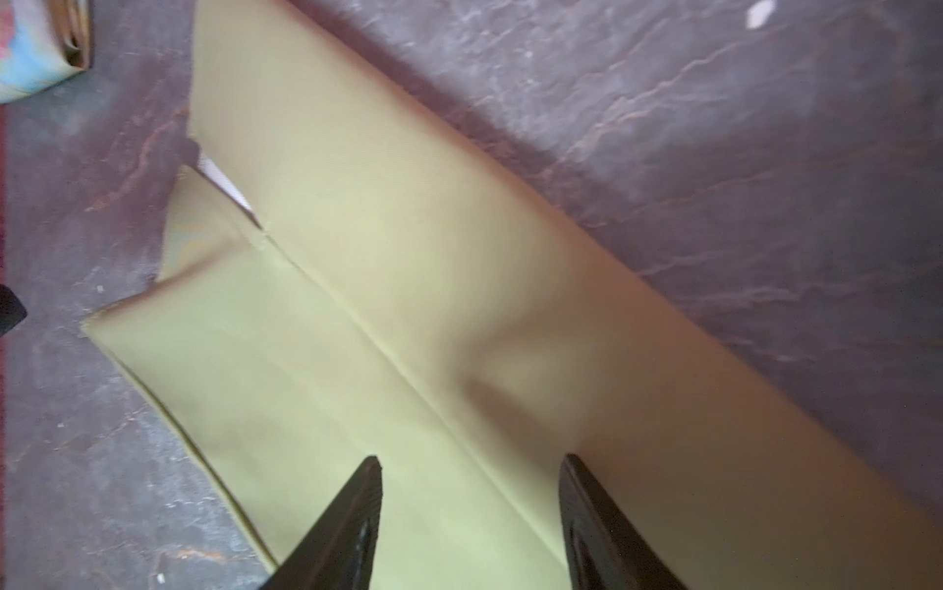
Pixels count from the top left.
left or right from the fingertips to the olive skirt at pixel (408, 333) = Left
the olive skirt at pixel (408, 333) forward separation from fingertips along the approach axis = 4.4 cm
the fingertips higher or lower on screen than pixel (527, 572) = Higher
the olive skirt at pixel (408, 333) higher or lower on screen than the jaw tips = Higher
